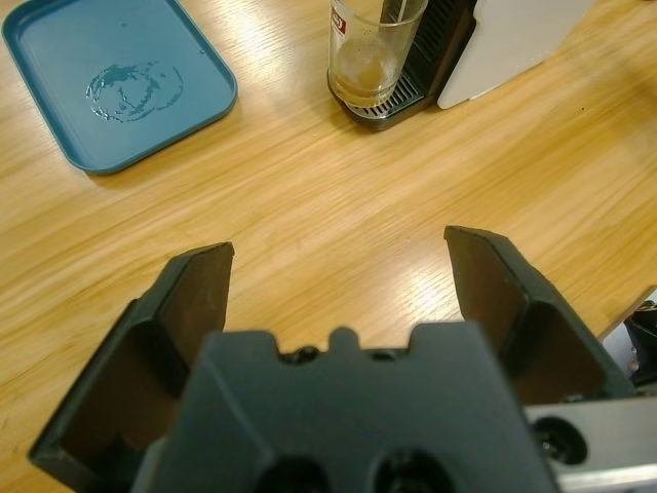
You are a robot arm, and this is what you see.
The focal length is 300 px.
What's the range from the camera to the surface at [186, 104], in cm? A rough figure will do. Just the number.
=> 30
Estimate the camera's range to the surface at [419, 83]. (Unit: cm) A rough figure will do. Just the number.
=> 30
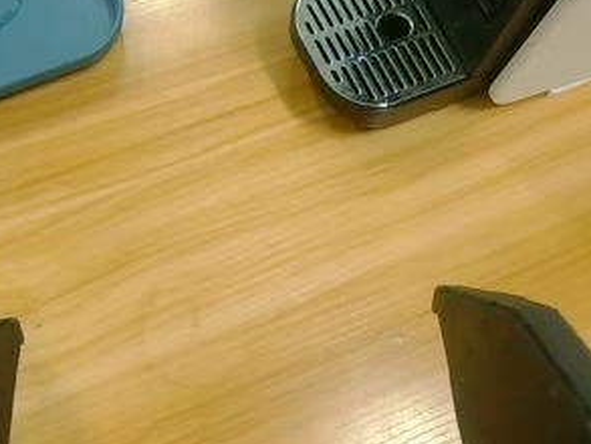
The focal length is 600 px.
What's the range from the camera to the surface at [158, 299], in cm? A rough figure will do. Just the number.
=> 29
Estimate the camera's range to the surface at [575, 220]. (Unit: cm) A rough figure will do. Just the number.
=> 36
